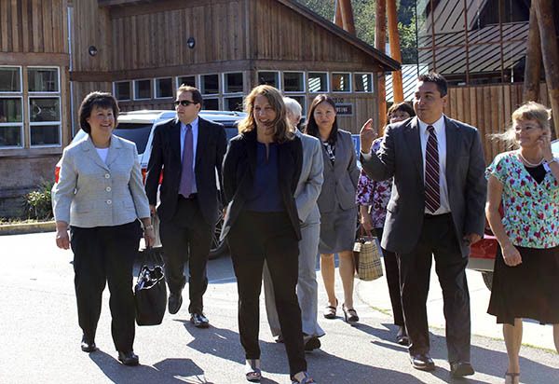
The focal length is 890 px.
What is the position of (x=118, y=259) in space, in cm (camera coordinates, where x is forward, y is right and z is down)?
(670, -120, 51)

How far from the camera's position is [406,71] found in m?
44.1

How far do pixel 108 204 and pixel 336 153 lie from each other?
2.18 metres

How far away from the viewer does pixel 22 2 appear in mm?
20844

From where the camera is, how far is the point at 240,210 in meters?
5.94

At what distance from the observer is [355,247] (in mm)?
7965

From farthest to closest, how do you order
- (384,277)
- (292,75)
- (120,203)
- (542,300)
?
(292,75) > (384,277) > (120,203) > (542,300)

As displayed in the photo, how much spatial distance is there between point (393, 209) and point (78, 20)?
1848cm

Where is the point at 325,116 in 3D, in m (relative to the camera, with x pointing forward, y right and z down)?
(7.67, 0.40, -0.64)

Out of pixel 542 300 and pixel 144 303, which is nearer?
pixel 542 300

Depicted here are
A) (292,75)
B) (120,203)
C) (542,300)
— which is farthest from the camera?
(292,75)

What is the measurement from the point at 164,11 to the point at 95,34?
2.14 meters

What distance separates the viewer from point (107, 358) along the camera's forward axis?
6.76 meters

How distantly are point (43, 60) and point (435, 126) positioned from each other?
649 inches

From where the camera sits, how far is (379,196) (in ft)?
25.4

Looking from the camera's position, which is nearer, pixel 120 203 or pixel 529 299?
pixel 529 299

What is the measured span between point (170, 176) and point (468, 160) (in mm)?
2809

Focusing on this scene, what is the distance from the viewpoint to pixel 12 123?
2070 centimetres

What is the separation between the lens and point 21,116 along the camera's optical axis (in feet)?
68.5

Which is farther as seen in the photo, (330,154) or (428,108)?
(330,154)

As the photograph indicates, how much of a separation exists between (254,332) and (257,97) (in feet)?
5.26

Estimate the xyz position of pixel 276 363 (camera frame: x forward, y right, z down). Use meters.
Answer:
(6.60, -0.02, 1.27)

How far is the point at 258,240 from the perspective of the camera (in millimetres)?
5980
